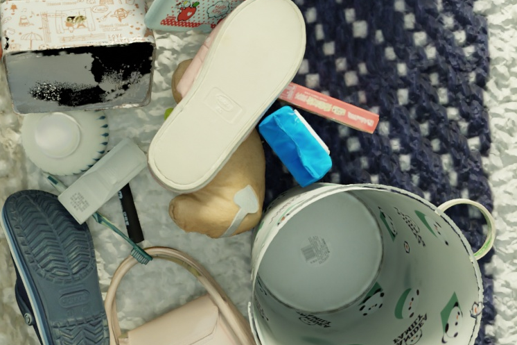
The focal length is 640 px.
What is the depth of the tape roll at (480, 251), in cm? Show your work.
Edges: (445, 201), (487, 253)
Physical size ≈ 8.9 cm
Size in the image = √((487 - 445)² + (253 - 201)²) = 67 px
Depth = focal length · physical size / size in the image = 640 · 8.9 / 67 = 85.0 cm
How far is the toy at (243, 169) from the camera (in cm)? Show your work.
Edges: (191, 59), (185, 231)
Physical size ≈ 21.8 cm
Size in the image = √((191 - 185)² + (231 - 59)²) = 172 px
Depth = focal length · physical size / size in the image = 640 · 21.8 / 172 = 81.1 cm
